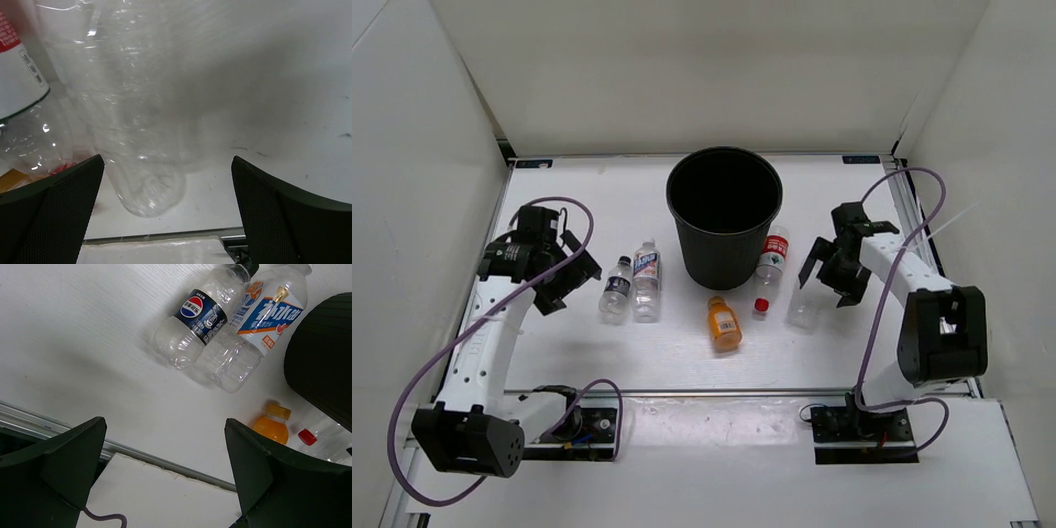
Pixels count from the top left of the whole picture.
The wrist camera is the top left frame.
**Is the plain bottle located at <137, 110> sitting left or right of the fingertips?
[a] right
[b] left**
b

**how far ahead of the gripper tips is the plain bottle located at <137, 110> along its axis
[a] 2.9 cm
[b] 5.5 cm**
b

